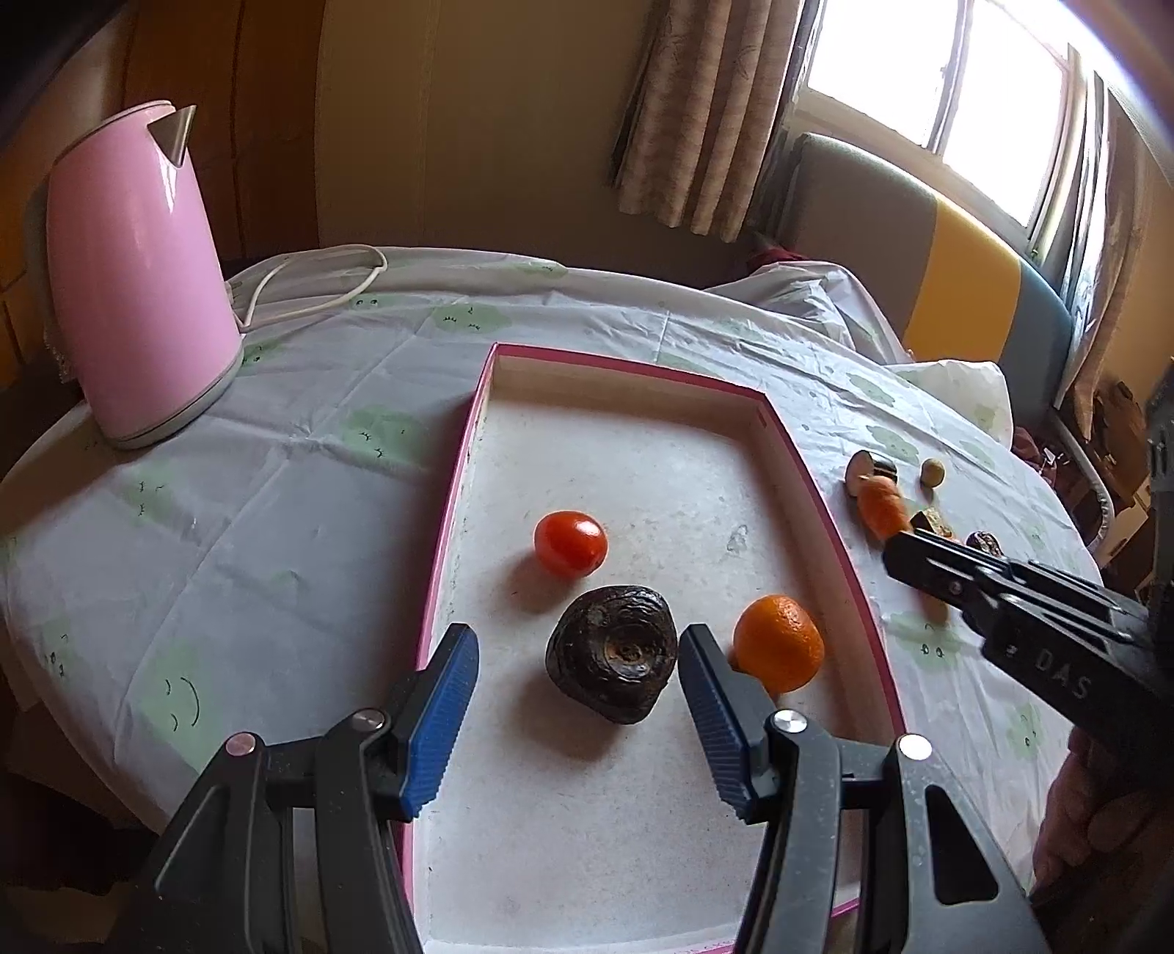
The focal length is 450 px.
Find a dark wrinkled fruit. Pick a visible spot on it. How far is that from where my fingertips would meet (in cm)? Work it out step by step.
Where the fingertips would meet: at (576, 629), depth ≈ 13.1 cm
Dark wrinkled fruit: at (613, 643), depth ≈ 14.9 cm
Ahead = object depth − fingertip depth = 14.9 − 13.1 = 1.8 cm
Right of the fingertips ≈ 1.3 cm
Down from the fingertips ≈ 1.0 cm
Total distance = √(ahead² + right² + down²) = √(1.8² + 1.3² + 1.0²) = 2.4 cm
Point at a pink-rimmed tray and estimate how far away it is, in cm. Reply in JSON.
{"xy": [585, 833], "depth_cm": 12.6}
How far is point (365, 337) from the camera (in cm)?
30.5
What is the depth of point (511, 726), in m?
0.148
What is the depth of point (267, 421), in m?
0.234
